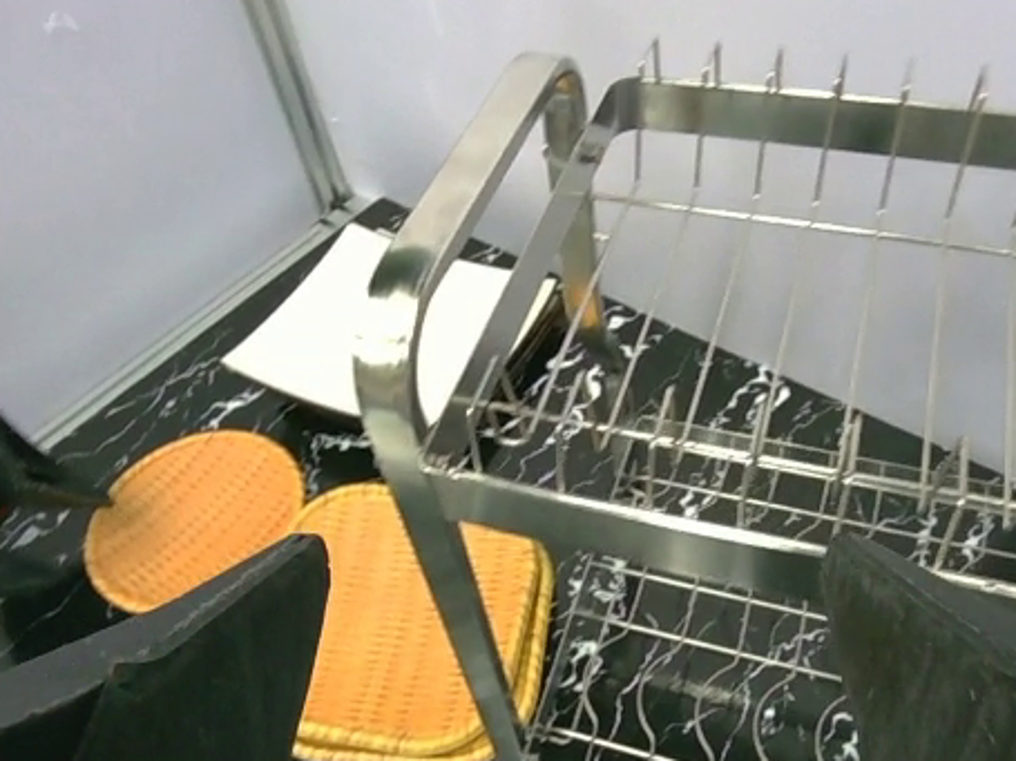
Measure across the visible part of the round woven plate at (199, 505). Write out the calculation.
True span ≈ 17.7 cm
Edge pixels: (88, 567), (289, 455)
Span in pixels = √((289 − 88)² + (567 − 455)²) = 230 px
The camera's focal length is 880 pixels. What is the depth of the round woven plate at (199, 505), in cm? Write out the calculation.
Distance from the camera = focal length × true span / span in pixels = 880 × 17.7 / 230 = 67.7 cm
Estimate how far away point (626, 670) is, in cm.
62.9
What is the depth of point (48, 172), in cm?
77.8
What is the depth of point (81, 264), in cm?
84.2
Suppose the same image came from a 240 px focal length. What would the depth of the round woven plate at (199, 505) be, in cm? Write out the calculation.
Distance from the camera = focal length × true span / span in pixels = 240 × 17.7 / 230 = 18.5 cm
